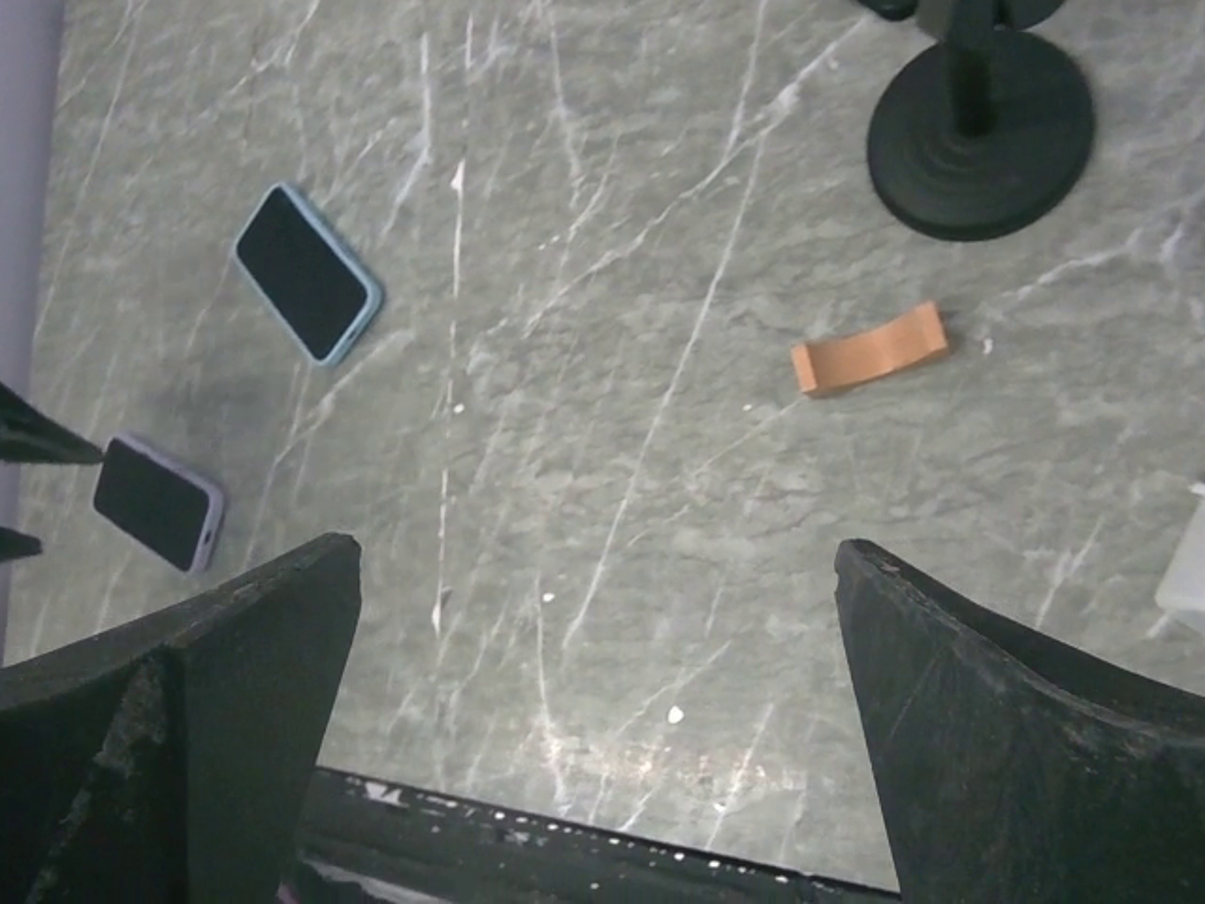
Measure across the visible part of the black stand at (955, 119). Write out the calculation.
Actual size ≈ 10.6 cm
Endpoints: (872, 121), (1094, 118)
Apparent size = √((1094 - 872)² + (121 - 118)²) = 222 px
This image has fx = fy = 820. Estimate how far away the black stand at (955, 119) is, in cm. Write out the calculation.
Distance = focal length × actual size / apparent size = 820 × 10.6 / 222 = 39.2 cm
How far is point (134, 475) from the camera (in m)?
0.693
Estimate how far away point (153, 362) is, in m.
0.701
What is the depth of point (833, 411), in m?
0.449
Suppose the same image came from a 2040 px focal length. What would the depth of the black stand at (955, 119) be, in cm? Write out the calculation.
Distance = focal length × actual size / apparent size = 2040 × 10.6 / 222 = 97.4 cm
